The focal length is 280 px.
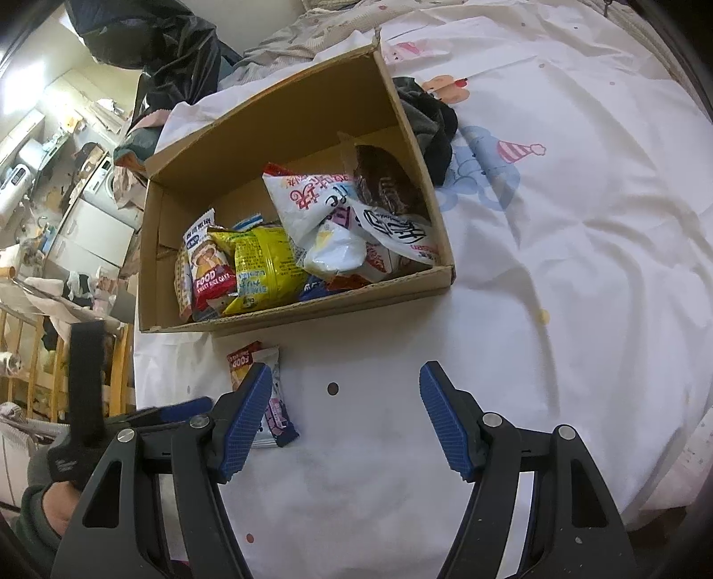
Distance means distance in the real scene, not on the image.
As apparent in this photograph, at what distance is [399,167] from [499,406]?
7.48 inches

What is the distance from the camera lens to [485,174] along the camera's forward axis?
219 millimetres

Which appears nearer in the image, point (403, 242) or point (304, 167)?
point (403, 242)

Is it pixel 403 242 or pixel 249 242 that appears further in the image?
pixel 249 242

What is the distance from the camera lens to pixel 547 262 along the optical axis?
16.5 centimetres

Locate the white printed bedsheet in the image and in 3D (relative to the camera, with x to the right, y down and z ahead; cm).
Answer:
(557,267), at (15.8, -2.1, 16.0)

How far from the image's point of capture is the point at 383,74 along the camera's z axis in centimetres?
14.2

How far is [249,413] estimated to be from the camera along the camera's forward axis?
86mm

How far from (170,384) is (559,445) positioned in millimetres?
396

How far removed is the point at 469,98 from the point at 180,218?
1.290 feet

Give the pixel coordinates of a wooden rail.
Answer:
[33,368]

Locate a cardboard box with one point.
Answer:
(312, 307)

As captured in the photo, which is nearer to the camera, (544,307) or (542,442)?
(542,442)

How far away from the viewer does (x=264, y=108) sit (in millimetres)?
194

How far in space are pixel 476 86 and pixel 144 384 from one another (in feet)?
2.176

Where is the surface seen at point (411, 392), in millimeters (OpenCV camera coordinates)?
(47, 69, 185)

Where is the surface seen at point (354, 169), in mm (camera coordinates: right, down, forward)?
(6, -90, 179)

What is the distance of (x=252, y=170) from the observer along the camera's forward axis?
0.287 metres

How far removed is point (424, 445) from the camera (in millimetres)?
165

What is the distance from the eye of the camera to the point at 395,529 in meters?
0.142
